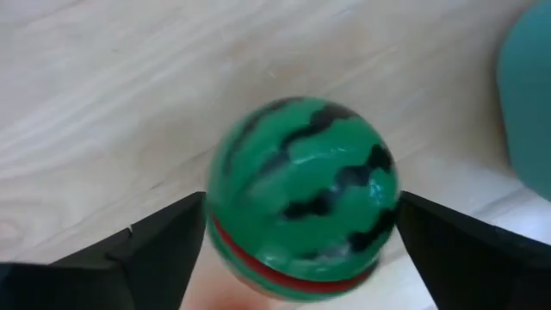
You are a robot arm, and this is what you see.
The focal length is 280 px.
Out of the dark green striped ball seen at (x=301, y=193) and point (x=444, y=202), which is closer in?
Looks like the dark green striped ball seen at (x=301, y=193).
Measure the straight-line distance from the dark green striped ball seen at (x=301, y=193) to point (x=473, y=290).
Roughly 5.0 cm.
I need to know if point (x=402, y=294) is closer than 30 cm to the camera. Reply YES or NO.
YES
